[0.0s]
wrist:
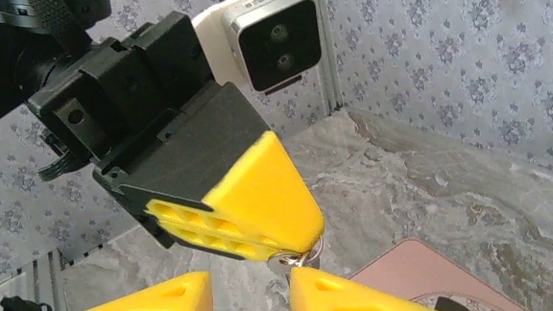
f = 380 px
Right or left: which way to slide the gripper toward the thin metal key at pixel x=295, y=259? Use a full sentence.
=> To grasp the thin metal key at pixel x=295, y=259, the jaws have to slide right.
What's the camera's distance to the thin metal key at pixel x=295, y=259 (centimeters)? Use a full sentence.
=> Relative to the camera, the thin metal key at pixel x=295, y=259 sits at a depth of 12.9 centimetres.
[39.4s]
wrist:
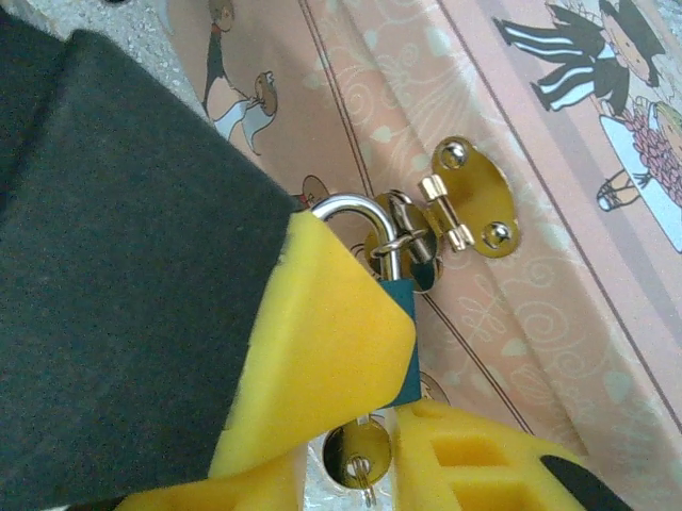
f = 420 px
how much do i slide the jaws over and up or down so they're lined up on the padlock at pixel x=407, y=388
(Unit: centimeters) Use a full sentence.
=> In the plane normal to the approach direction, the tool must move to align with the padlock at pixel x=407, y=388 by 1.1 centimetres right and 1.4 centimetres up.
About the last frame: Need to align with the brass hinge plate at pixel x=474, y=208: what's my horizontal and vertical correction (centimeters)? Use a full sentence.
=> The sideways and vertical offset from the gripper's axis to the brass hinge plate at pixel x=474, y=208 is 2.8 centimetres right and 4.3 centimetres up.
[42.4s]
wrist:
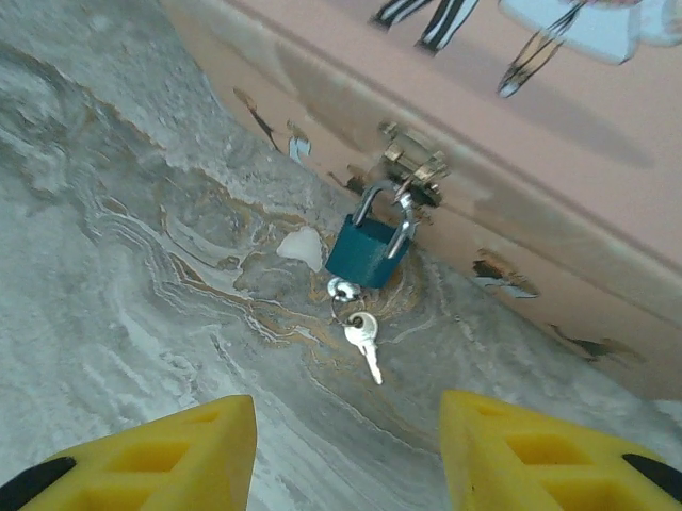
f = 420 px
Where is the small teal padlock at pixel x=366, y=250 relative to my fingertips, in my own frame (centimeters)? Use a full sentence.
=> From the current fingertip position, the small teal padlock at pixel x=366, y=250 is reached by moving 0.8 centimetres right, 1.0 centimetres up and 6.6 centimetres forward.
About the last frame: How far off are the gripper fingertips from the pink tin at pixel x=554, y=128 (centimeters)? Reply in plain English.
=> Distance from the fingertips to the pink tin at pixel x=554, y=128: 8.2 centimetres.
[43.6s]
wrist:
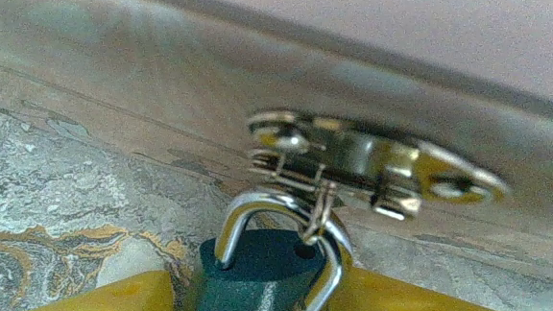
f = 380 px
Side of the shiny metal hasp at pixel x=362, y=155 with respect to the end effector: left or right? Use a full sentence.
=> To grasp the shiny metal hasp at pixel x=362, y=155, the jaws have to slide right.
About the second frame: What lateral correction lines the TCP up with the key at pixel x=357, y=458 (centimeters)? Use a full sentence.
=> The left/right displacement of the key at pixel x=357, y=458 relative to the tool tip is 0.2 centimetres right.
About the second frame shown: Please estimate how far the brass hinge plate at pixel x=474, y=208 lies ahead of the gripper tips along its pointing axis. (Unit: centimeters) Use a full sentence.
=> The approach-axis offset between the TCP and the brass hinge plate at pixel x=474, y=208 is 1.6 centimetres.
